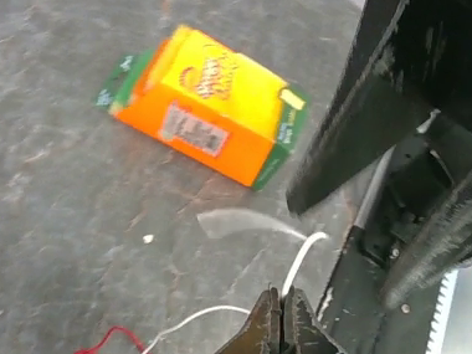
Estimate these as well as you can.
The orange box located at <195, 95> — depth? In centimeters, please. The orange box located at <195, 95> sits about 36.7 centimeters away.
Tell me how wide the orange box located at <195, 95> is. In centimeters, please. Just about 9.3 centimeters.
